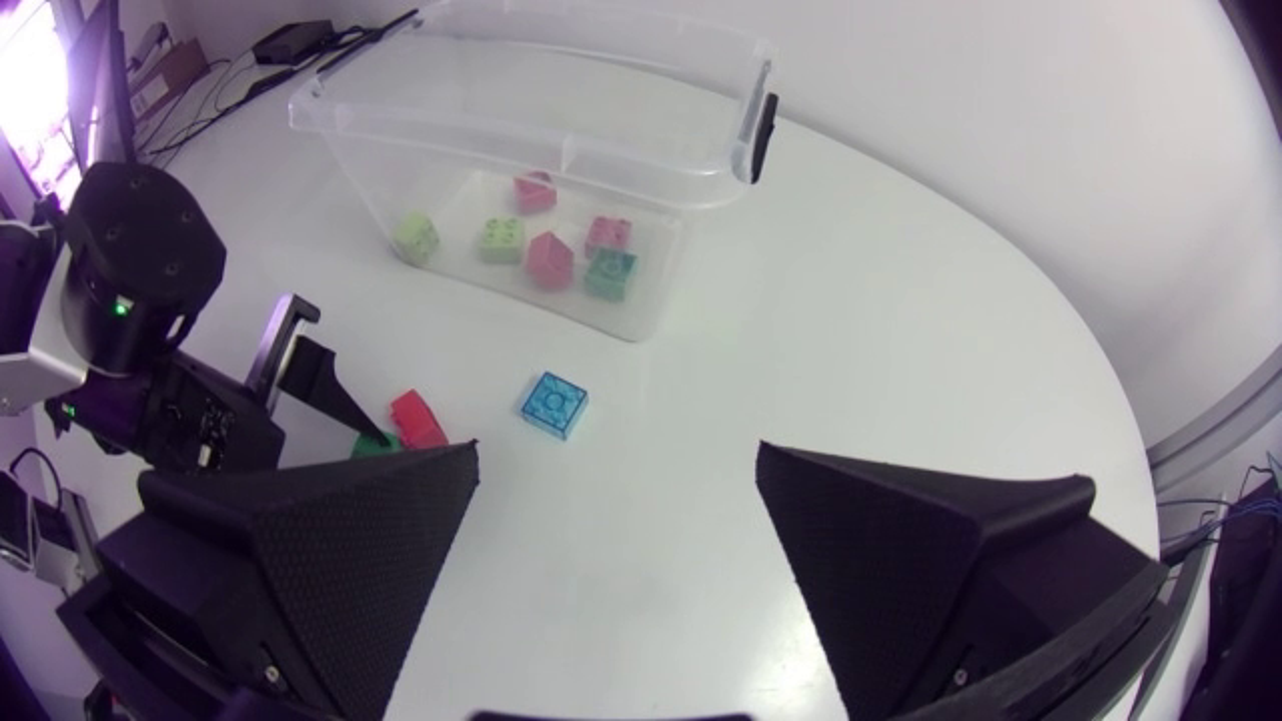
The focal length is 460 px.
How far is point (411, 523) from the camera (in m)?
0.071
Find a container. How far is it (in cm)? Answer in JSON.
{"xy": [611, 83], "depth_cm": 31.4}
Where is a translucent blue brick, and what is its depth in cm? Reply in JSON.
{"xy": [553, 407], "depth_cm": 28.1}
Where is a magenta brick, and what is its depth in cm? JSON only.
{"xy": [549, 257], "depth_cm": 27.1}
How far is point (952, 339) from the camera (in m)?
0.347
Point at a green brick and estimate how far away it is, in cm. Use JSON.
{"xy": [505, 231], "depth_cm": 26.3}
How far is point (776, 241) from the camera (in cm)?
39.1
